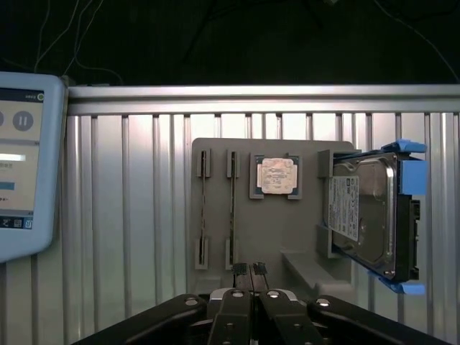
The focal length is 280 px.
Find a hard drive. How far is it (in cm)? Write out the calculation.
Position in the image: (377, 236)
Edges: (373, 271), (375, 154)
Size in pixels = √((375 - 373)² + (271 - 154)²) = 117 px
Physical size ≈ 10.1 cm
Distance from the camera = focal length · physical size / size in pixels = 280 · 10.1 / 117 = 24.2 cm
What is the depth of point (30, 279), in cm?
35.9
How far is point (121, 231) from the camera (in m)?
0.362
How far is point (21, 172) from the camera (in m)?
0.329
